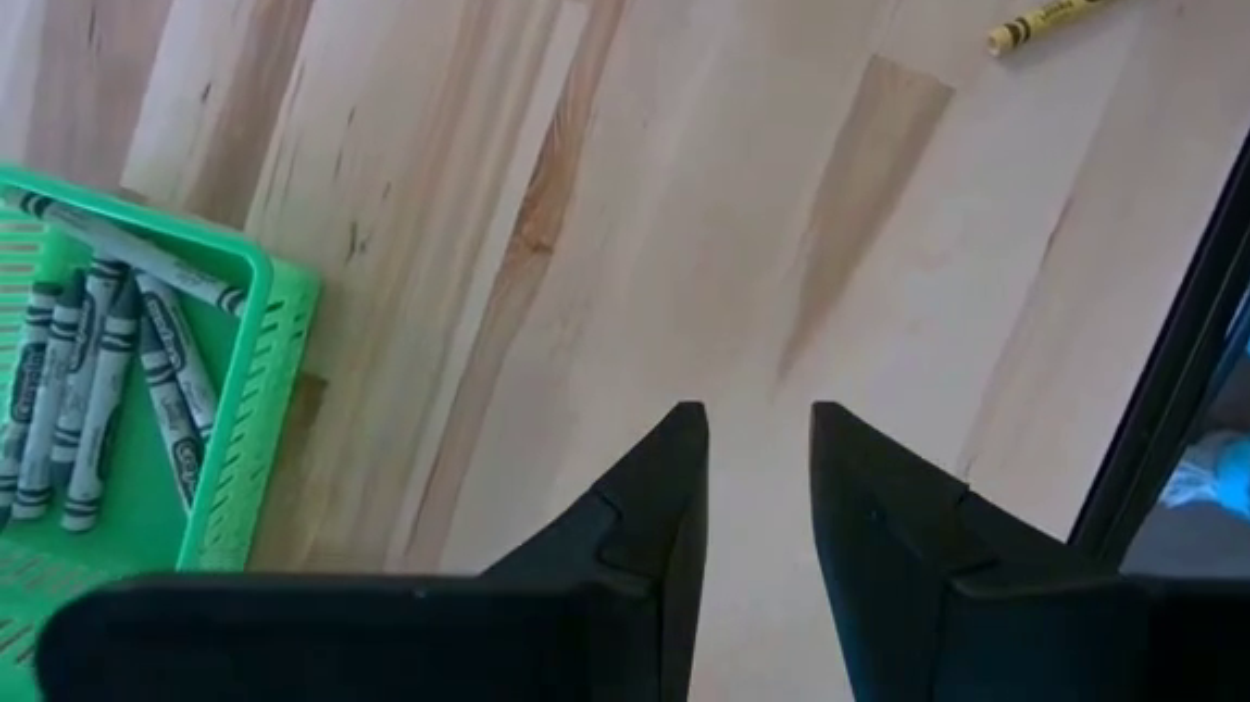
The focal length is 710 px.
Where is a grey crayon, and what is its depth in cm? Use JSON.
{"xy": [118, 340], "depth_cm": 23.5}
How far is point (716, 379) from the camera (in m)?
0.251
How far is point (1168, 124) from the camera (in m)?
0.242
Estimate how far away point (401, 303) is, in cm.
24.6
